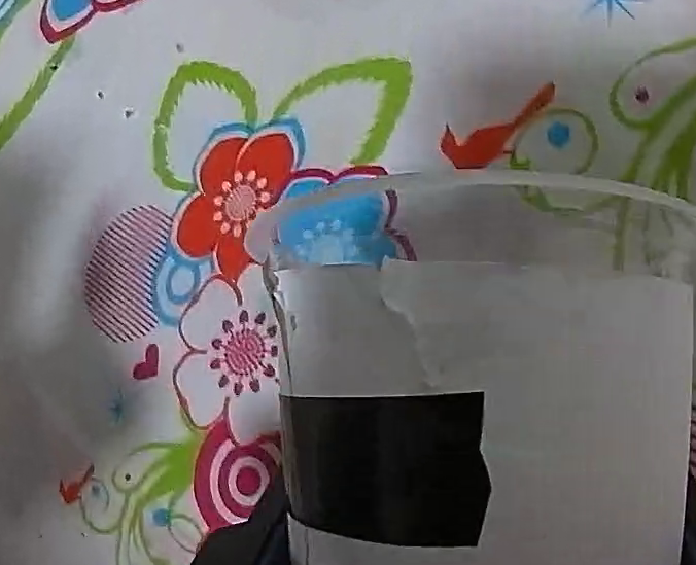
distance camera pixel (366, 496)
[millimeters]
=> 73 millimeters
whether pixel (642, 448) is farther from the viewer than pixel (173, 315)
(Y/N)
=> N
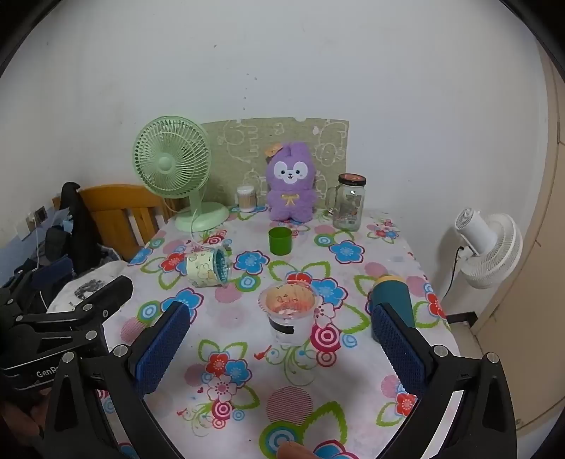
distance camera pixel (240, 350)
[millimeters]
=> 288 millimeters
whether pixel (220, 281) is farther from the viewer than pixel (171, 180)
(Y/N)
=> N
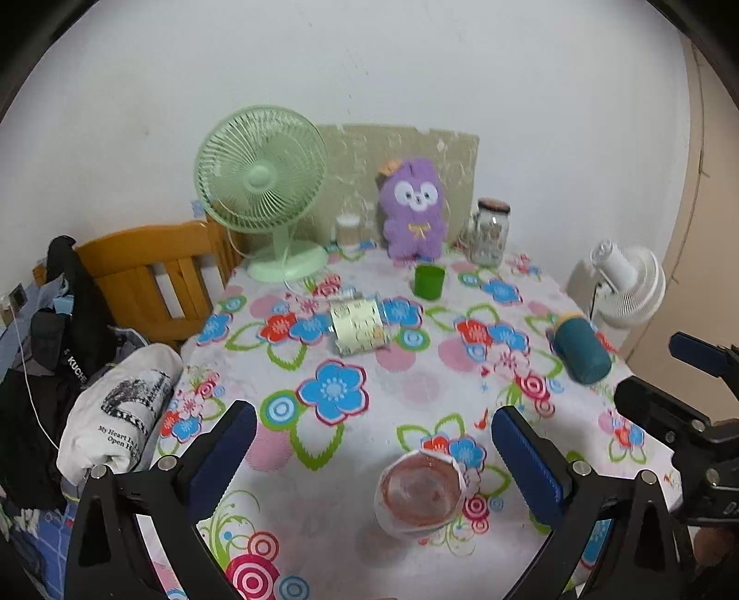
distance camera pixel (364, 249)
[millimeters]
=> 636 millimeters
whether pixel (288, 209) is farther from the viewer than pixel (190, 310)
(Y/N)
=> N
